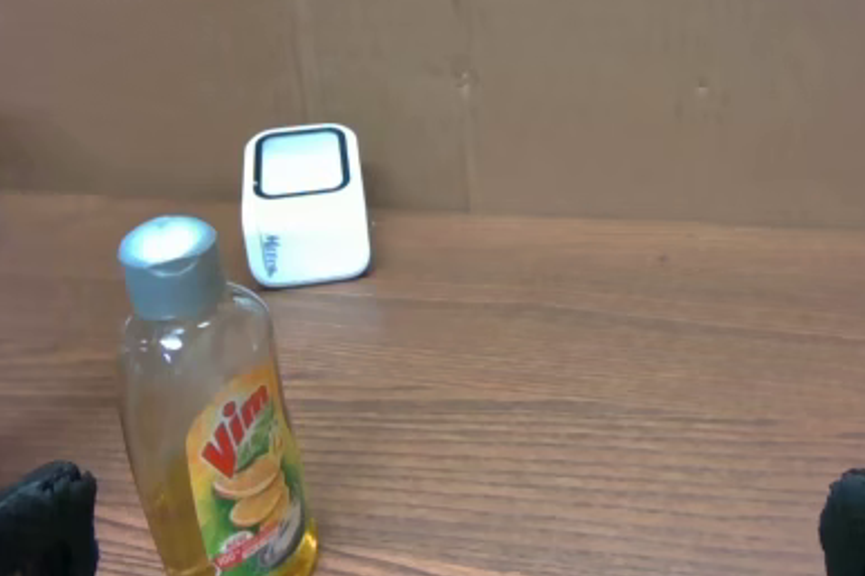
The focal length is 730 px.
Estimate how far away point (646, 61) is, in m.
0.57
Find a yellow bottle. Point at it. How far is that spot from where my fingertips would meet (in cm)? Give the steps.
Where the fingertips would meet: at (476, 504), depth ~ 9.5 cm
Yellow bottle: at (211, 449), depth ~ 25.1 cm
Forward = object depth - fingertip depth = 25.1 - 9.5 = 15.6 cm
Right of the fingertips ~ -9.2 cm
Down from the fingertips ~ 3.9 cm
Total distance = sqrt(forward**2 + right**2 + down**2) = sqrt(15.6**2 + (-9.2)**2 + 3.9**2) = 18.5 cm
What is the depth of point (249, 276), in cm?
56.4
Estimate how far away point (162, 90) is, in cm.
68.9
